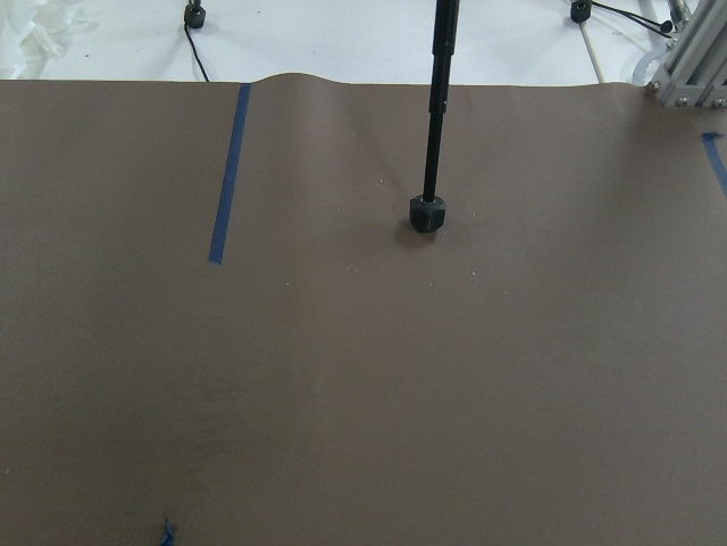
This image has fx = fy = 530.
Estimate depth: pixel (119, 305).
14.1 inches

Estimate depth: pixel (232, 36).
26.7 inches

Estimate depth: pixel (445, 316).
14.1 inches

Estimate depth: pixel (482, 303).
14.3 inches

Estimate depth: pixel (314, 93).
18.3 inches

